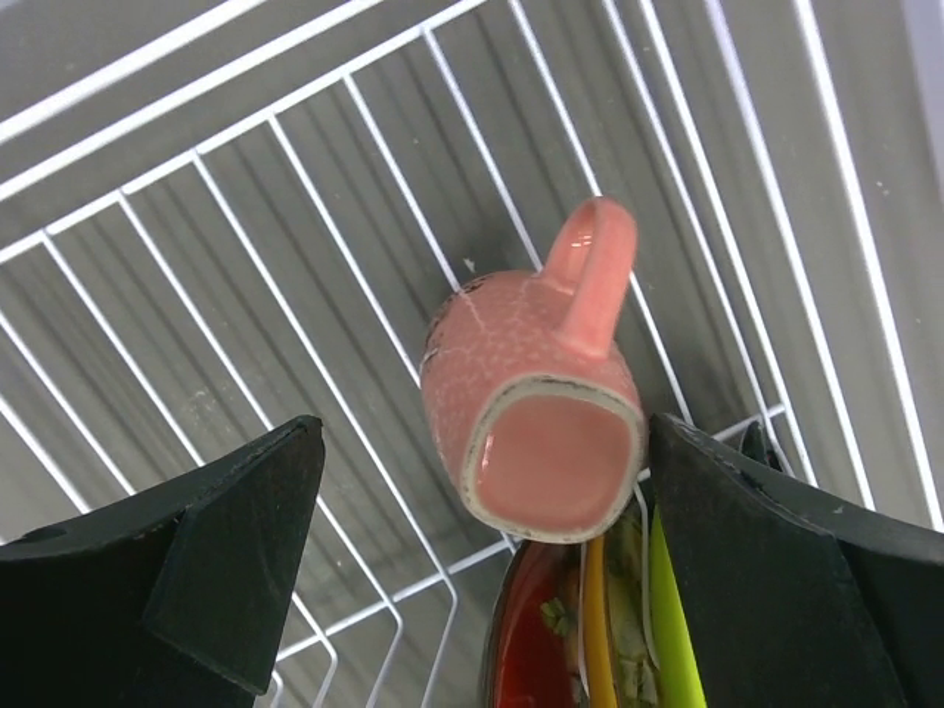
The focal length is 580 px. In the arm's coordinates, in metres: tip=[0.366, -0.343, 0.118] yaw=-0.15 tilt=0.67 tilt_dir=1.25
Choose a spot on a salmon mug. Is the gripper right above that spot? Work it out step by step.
Salmon mug: at (536, 416)
Going straight down, the gripper lands at: (483, 428)
Gap right in the picture ≈ 0.010 m
Gap up in the picture ≈ 0.008 m
Picture right, in the arm's axes = (cos(yaw), sin(yaw)) = (cos(-0.15), sin(-0.15)) = (0.989, -0.149)
Picture up, in the arm's axes = (-sin(yaw), cos(yaw)) = (0.149, 0.989)
Move = gap right × picture right + gap up × picture up = 0.010 × (0.989, -0.149) + 0.008 × (0.149, 0.989) = (0.011, 0.006) m
New position = tip + move = (0.366, -0.343) + (0.011, 0.006) = (0.377, -0.337) m
Distance to move = √(0.011² + 0.006²) = 0.013 m
Lined up (within 0.02 m)? 0.013 < 0.02, so yes
